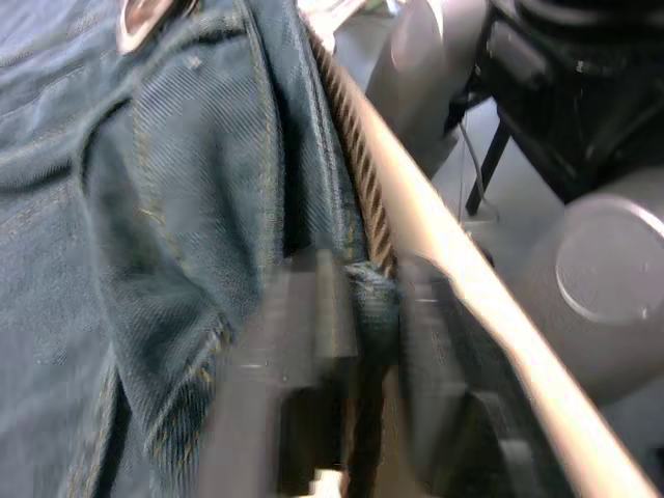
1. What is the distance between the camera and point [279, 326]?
6.6 cm
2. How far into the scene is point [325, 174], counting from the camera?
9.7 cm
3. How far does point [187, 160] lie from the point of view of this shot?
11.7 cm
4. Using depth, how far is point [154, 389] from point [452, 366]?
7.1 cm
